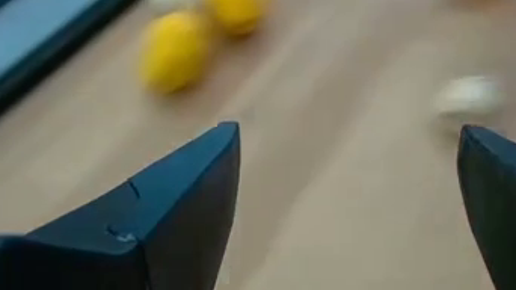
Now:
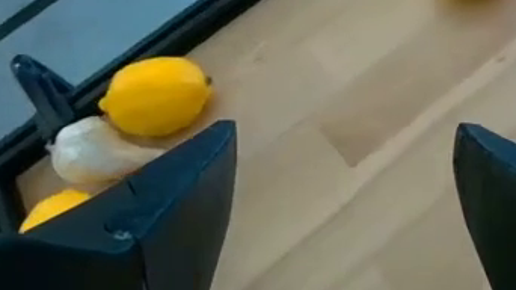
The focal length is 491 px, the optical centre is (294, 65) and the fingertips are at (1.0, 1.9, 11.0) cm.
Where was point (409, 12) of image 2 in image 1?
[126, 115]
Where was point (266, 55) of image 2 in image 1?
out of view
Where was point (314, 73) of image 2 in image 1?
[39, 186]
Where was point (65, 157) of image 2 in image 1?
out of view
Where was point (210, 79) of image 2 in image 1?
out of view
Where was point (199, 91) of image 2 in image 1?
out of view
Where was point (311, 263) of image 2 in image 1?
out of view
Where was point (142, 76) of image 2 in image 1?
out of view
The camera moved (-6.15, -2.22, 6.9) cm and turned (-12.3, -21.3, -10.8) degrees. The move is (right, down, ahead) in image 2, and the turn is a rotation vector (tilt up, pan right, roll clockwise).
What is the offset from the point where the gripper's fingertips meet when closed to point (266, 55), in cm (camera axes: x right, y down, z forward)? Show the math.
Match in image 1: out of view, so can't triangulate
Depth by eye ~ 34.8 cm
Right of the camera = (x - centre x) * depth / focal length = (266 - 294) * 34.8 / 491 = -2.0 cm
Down from the camera = (y - centre y) * depth / focal length = (55 - 65) * 34.8 / 491 = -0.7 cm
From the fingertips = (right, down, depth) - fingertips = (-2.0, -0.7, 34.8) - (1.0, 1.9, 11.0) = (-3.0, -2.6, 23.8) cm
Is that point where the fingertips would close? no
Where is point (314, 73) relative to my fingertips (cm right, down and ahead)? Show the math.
Match in image 1: (39, 186)
Lens distortion: small
With the camera's turn undone = (39, 186) rotated by (12.3, 21.3, 10.8) degrees = (237, 43)
Parallax in x = 237 - 314 = -77 px
Pixels from centre = 237 - 294 = -57 px
Depth = (focal length * move right - pixels from centre * move ahead) / parallax = (491 * (-6.15) - (-57) * 6.9) / (-77) = (-3019.65 - (-393.3)) / (-77) = -2626.35 / (-77) = 34.1 cm
Right of the camera = (x - centre x) * depth / focal length = (314 - 294) * 34.1 / 491 = 1.4 cm
Down from the camera = (y - centre y) * depth / focal length = (73 - 65) * 34.1 / 491 = 0.6 cm
From the fingertips = (right, down, depth) - fingertips = (1.4, 0.6, 34.1) - (1.0, 1.9, 11.0) = (0.4, -1.3, 23.1) cm
Is that point where the fingertips would close? no
